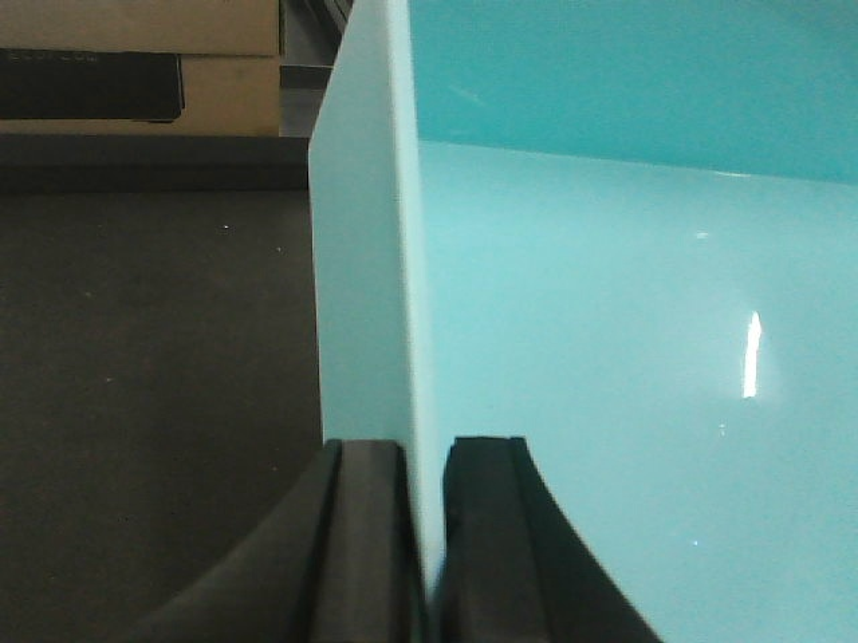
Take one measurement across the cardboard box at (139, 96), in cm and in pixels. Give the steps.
Real size ≈ 8.0 cm
Opposite edges: (139, 133), (140, 55)
Apparent size = √((140 - 139)² + (133 - 55)²) = 78 px
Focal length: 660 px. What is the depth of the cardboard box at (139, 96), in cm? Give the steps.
Depth = focal length × real size / apparent size = 660 × 8.0 / 78 = 67.7 cm
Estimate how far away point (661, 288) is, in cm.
24.2
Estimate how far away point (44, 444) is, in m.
0.518
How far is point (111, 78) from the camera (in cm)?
69.3
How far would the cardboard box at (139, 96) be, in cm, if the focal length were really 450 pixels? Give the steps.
Depth = focal length × real size / apparent size = 450 × 8.0 / 78 = 46.2 cm
